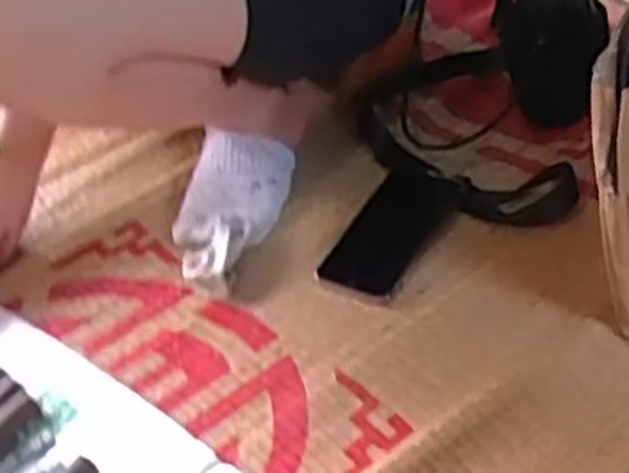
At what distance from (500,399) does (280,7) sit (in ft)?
1.162

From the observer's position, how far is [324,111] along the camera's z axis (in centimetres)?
102.8

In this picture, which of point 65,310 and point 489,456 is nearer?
point 489,456

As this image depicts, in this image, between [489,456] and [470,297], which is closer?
[489,456]

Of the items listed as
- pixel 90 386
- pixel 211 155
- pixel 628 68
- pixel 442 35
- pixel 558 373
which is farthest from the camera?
pixel 442 35

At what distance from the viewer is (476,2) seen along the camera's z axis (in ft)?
3.659

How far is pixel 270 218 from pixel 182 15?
0.255m

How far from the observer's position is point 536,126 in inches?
37.00

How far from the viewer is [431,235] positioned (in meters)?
0.861

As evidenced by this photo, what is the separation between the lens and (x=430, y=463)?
677 mm

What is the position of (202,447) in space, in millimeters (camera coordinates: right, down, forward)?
(-81, 154, 717)

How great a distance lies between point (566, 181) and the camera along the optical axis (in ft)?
2.755

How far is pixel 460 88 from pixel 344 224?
0.218 m

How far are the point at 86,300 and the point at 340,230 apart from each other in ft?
0.772

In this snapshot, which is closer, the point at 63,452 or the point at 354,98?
the point at 63,452

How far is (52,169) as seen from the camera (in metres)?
1.024

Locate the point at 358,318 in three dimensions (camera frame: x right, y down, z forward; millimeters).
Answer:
(37, 68, 807)

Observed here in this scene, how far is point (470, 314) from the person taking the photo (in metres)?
0.783

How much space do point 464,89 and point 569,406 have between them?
42.7cm

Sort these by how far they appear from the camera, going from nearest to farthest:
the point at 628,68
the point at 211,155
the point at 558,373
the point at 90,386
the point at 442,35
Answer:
the point at 628,68 → the point at 558,373 → the point at 90,386 → the point at 211,155 → the point at 442,35

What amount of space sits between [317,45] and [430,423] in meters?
0.338

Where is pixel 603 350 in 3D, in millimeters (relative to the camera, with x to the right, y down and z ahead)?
(220, 87, 725)

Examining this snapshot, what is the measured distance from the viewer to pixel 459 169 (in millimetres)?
904
